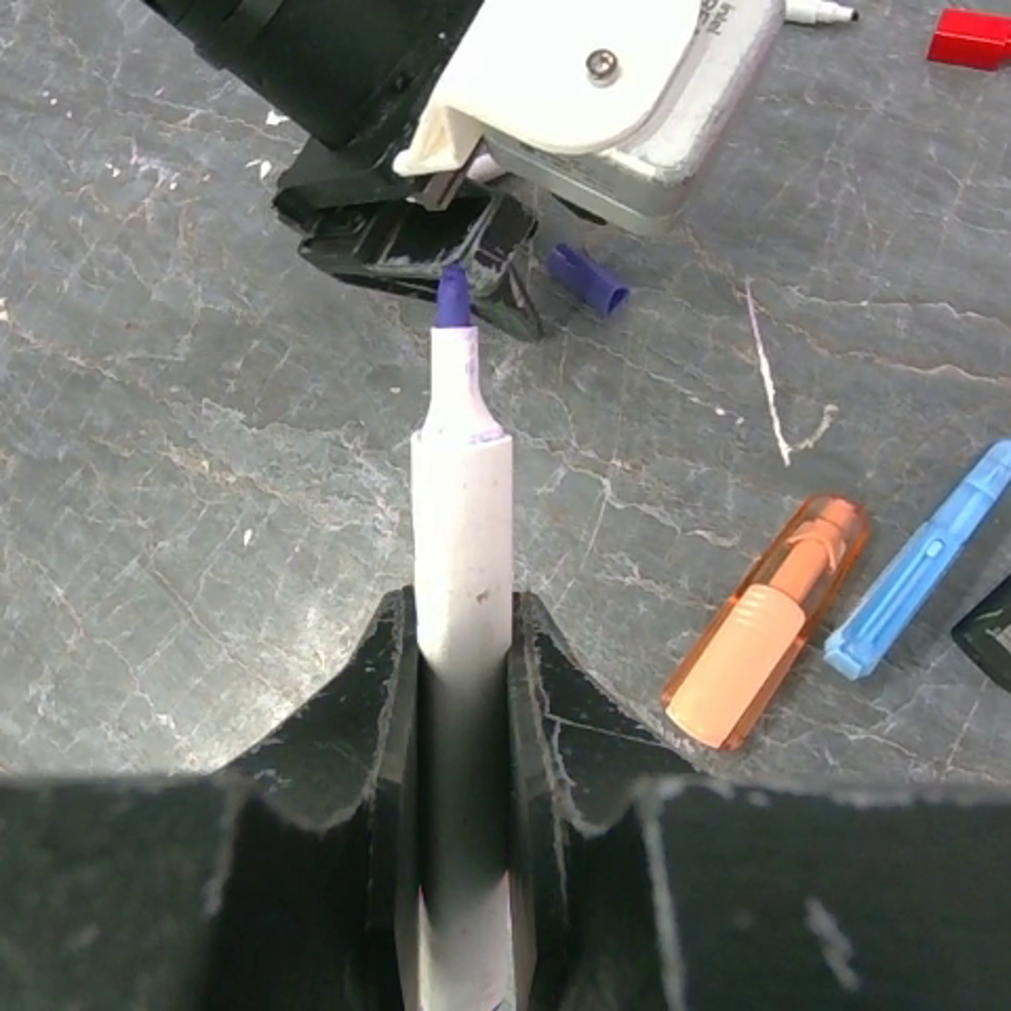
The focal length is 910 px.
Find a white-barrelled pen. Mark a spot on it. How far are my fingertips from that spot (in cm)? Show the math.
Where the fingertips would meet: pixel (470, 611), depth: about 15.0 cm
White-barrelled pen: pixel (462, 451), depth: about 10.6 cm
Ahead = object depth - fingertip depth = 10.6 - 15.0 = -4.4 cm
Right of the fingertips: about 0.0 cm
Down from the fingertips: about -2.3 cm
Straight-line distance = sqrt(ahead^2 + right^2 + down^2) = sqrt((-4.4)^2 + 0.0^2 + (-2.3)^2) = 5.0 cm
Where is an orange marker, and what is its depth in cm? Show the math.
Pixel: (723, 685)
Edge pixels: (691, 734), (841, 500)
Size in pixels = sqrt((841 - 691)^2 + (734 - 500)^2) = 278 px
Real size: about 8.4 cm
Distance from the camera = focal length * real size / size in pixels = 910 * 8.4 / 278 = 27.5 cm
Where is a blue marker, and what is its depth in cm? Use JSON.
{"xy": [860, 643], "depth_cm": 24.8}
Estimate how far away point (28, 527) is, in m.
0.35
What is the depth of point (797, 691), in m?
0.27
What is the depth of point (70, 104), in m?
0.41
